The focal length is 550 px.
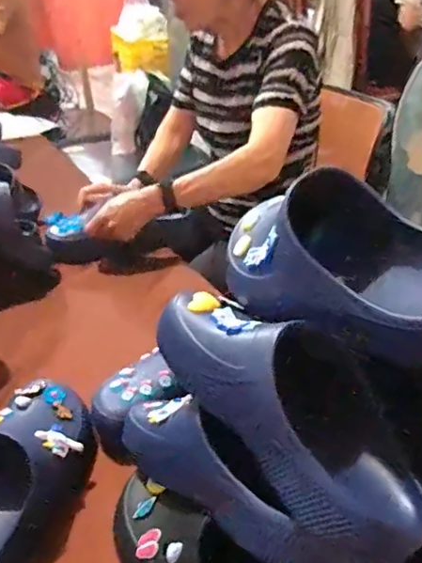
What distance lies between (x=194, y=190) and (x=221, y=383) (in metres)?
0.657

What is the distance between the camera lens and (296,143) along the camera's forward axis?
125.4cm

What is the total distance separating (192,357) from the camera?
445mm

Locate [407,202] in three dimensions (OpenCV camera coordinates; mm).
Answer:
(224, -86, 646)

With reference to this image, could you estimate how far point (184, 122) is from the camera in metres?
1.280

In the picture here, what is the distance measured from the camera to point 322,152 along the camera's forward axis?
8.721 feet

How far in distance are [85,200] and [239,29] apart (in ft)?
1.478

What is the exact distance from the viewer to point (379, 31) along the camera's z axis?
97.06 inches

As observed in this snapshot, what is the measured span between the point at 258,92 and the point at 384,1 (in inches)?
65.29

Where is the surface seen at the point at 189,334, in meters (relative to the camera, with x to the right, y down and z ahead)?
(-0.018, 0.045, 0.451)

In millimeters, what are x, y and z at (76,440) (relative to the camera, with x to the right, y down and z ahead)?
(-156, 186, 613)

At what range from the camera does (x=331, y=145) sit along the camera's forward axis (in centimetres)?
265.2

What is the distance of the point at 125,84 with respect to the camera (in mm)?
1972

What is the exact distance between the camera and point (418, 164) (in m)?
0.631

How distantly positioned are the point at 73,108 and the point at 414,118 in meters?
2.124

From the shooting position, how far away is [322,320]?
0.412 m
